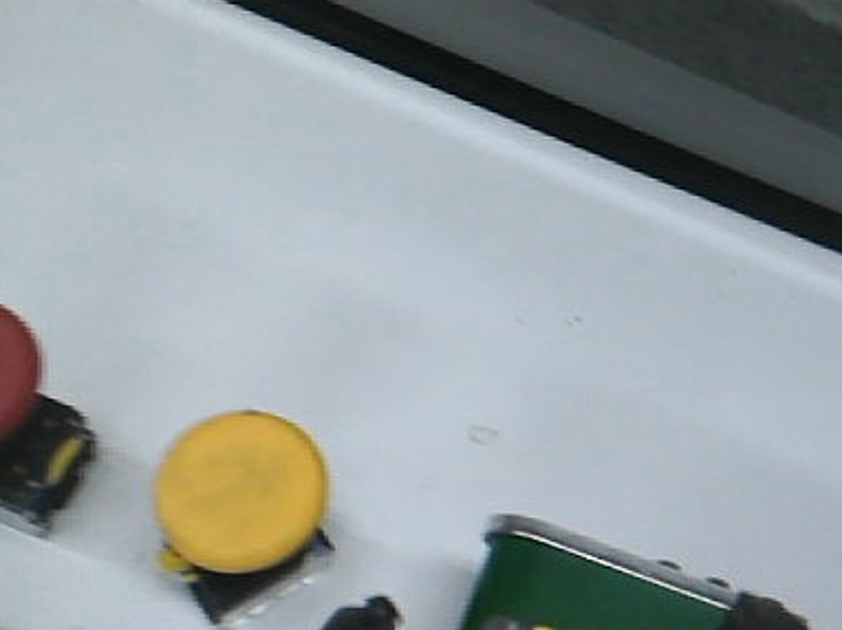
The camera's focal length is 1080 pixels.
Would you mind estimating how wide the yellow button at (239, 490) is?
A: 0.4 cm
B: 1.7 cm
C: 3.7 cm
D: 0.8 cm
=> C: 3.7 cm
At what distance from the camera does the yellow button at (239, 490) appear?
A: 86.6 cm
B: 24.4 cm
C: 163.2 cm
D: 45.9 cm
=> B: 24.4 cm
